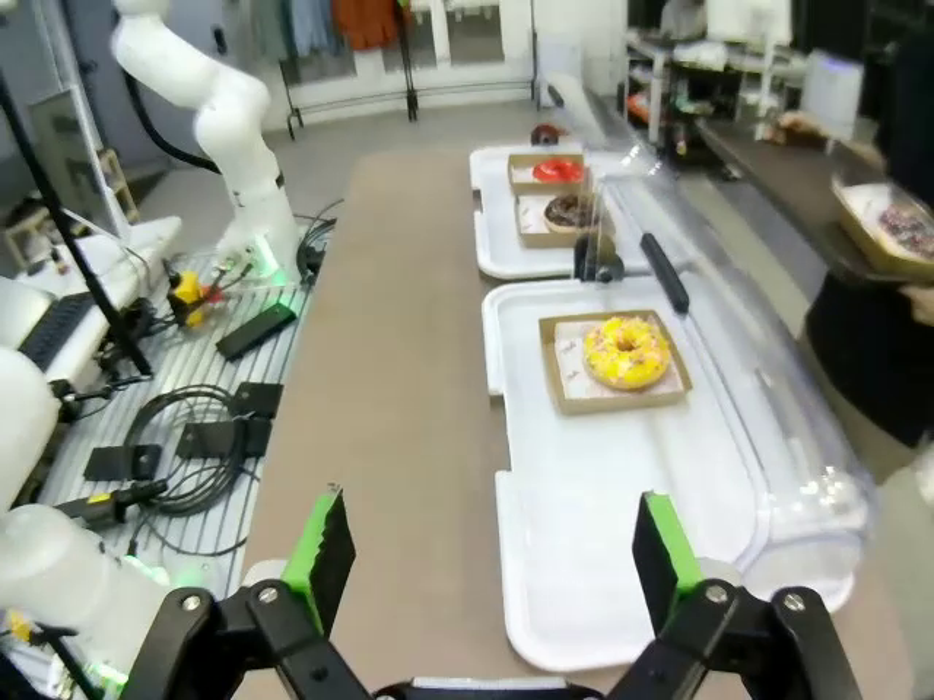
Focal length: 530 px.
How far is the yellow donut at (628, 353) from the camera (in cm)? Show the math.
Actual span ≈ 9.4 cm
Edge pixels: (585, 353), (670, 353)
Span in pixels = 670 − 585 = 85 px
Distance from the camera = focal length × actual span ÷ span in pixels = 530 × 9.4 ÷ 85 = 58.6 cm
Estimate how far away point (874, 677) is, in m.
0.292
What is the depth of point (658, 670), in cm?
7.4
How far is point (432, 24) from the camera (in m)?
3.381
